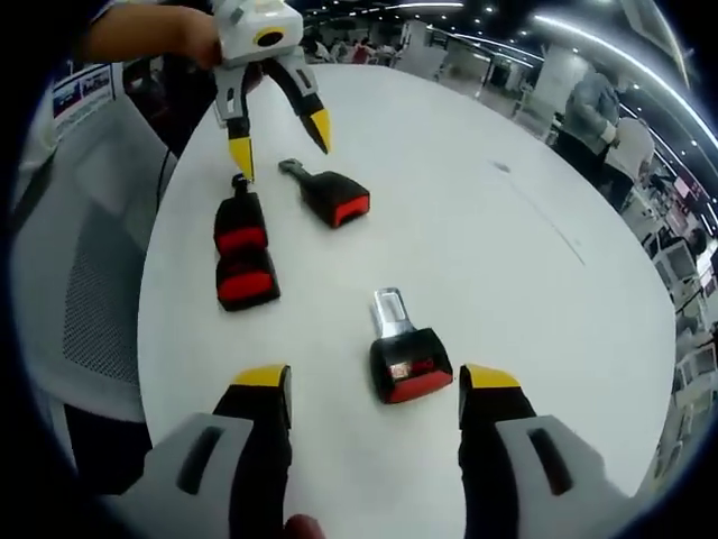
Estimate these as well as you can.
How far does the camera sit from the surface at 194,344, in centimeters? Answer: 15.4 centimeters
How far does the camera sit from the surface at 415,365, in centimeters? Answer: 14.2 centimeters
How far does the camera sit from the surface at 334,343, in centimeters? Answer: 17.6 centimeters
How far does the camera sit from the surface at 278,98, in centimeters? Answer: 57.2 centimeters
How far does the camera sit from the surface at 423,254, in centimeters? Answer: 24.3 centimeters
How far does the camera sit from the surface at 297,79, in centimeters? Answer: 17.2 centimeters
